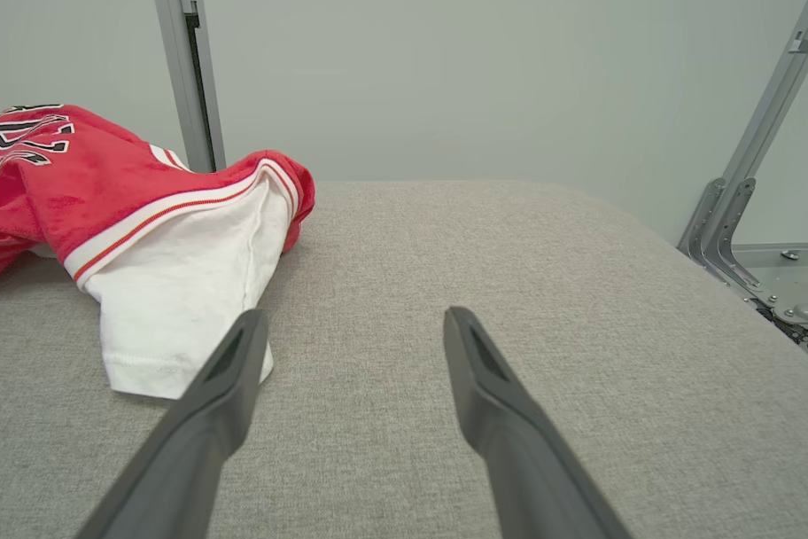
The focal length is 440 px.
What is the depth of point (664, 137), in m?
0.797
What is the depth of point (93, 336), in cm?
23.3
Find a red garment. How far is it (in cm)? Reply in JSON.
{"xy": [50, 178], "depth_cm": 25.7}
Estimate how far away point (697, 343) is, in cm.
25.8
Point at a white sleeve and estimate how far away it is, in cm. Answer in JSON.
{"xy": [175, 287], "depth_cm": 21.9}
